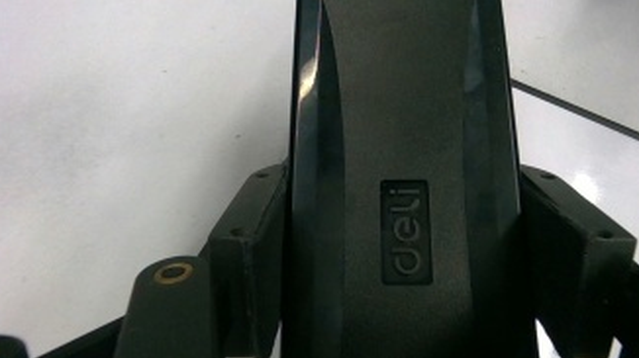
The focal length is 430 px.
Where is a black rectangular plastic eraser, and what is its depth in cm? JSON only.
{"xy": [410, 327], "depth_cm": 7.4}
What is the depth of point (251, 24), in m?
0.188
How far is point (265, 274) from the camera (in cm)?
7.1
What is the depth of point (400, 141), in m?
0.083
